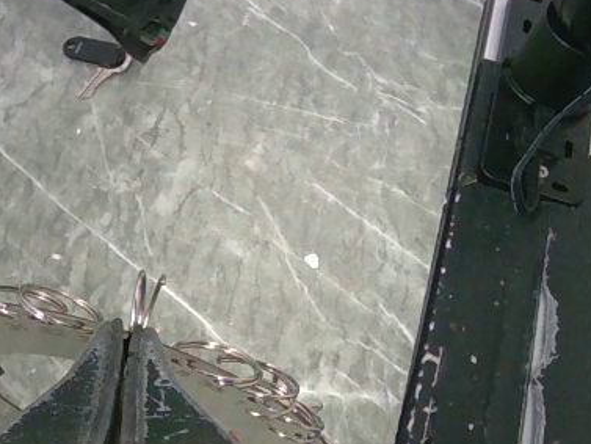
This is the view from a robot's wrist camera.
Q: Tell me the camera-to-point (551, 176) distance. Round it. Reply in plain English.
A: Looks like 20 inches.
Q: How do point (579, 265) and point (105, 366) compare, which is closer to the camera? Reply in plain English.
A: That's point (105, 366).
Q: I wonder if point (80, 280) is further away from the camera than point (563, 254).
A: no
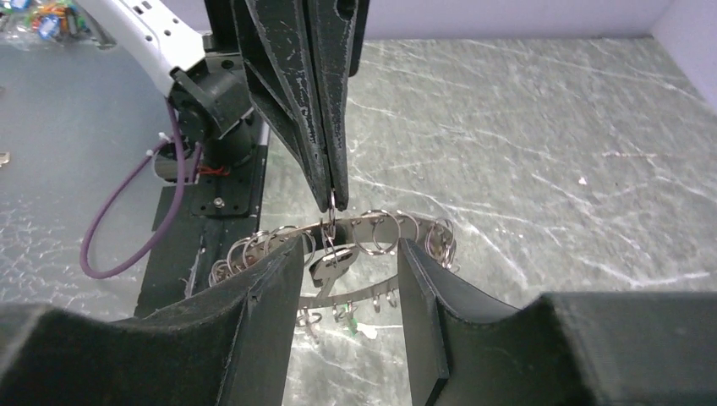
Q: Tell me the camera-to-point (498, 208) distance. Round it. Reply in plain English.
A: Looks like 19 inches.
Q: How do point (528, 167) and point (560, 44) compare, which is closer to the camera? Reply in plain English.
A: That's point (528, 167).
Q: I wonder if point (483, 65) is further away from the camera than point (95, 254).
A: yes
